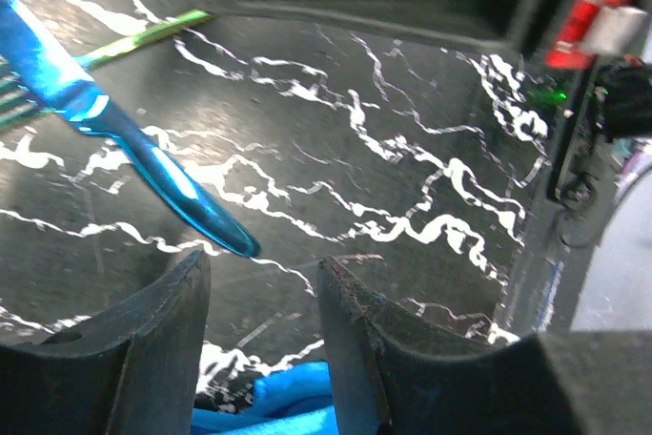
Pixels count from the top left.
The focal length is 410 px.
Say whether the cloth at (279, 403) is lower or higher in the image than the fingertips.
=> lower
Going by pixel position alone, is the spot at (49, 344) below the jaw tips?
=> yes
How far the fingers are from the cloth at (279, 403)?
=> approx 5.3 inches
